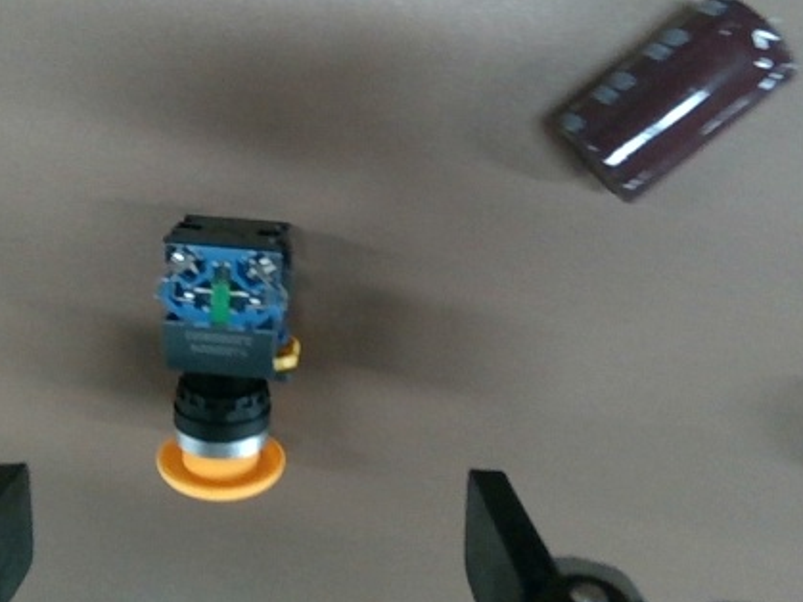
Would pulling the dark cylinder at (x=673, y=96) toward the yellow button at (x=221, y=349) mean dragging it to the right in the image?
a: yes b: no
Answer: b
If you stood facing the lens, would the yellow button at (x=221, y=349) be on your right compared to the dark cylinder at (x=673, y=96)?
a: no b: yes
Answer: b
